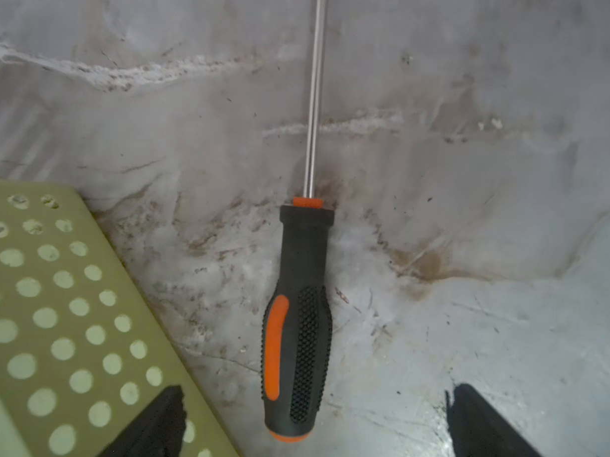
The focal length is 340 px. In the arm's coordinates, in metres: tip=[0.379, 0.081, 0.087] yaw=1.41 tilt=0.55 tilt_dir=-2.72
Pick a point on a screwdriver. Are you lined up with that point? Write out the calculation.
Screwdriver: at (296, 330)
Where the gripper would land: (360, 321)
Gap right in the picture ~ -0.022 m
Gap up in the picture ~ 0.004 m
Picture right, in the arm's axes = (cos(yaw), sin(yaw)) = (cos(1.41), sin(1.41)) = (0.160, 0.987)
Picture up, in the arm's axes = (-sin(yaw), cos(yaw)) = (-0.987, 0.160)
Move = gap right * picture right + gap up * picture up = -0.022 * (0.160, 0.987) + 0.004 * (-0.987, 0.160) = (-0.007, -0.021) m
New position = tip + move = (0.379, 0.081) + (-0.007, -0.021) = (0.372, 0.060) m
Distance to move = sqrt((-0.007)**2 + (-0.021)**2) = 0.022 m
Lined up (within 0.02 m)? 0.022 >= 0.02, so no
